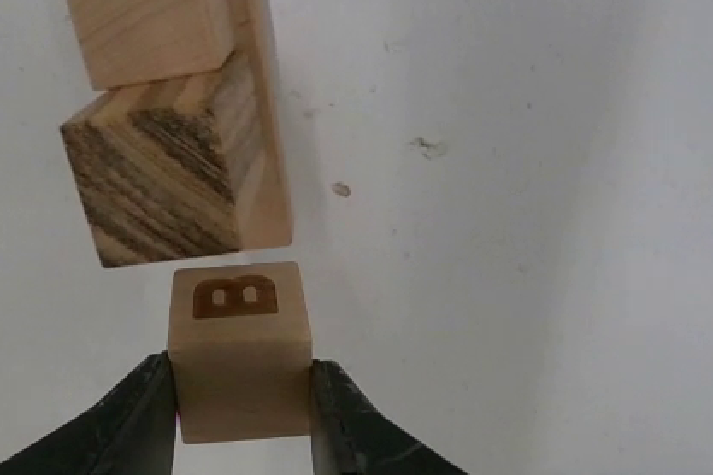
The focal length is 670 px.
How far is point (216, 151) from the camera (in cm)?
12.0
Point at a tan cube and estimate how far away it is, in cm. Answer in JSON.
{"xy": [238, 316], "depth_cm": 14.3}
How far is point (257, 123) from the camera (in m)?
0.17
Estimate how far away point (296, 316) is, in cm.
14.2
